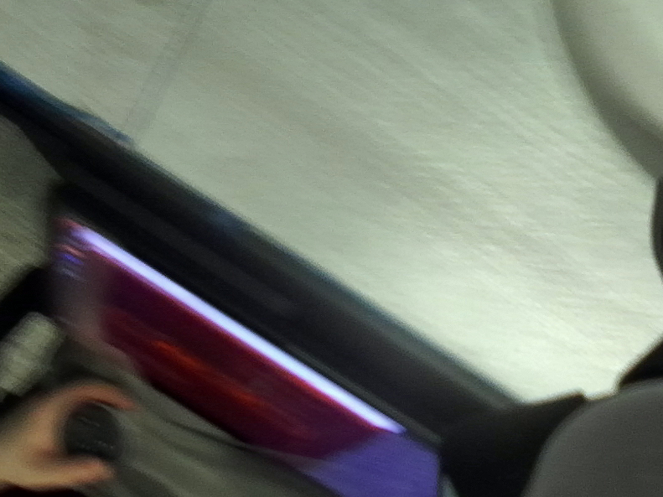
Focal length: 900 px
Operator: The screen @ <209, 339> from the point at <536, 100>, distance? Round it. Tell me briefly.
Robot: Straight-line distance, the screen @ <209, 339> to the point at <536, 100>: 0.21 metres.
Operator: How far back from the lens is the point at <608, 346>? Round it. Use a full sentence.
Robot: The distance between the lens and the point at <608, 346> is 0.40 metres.
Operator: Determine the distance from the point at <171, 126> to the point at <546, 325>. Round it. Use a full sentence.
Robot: The Euclidean distance from the point at <171, 126> to the point at <546, 325> measures 0.19 metres.
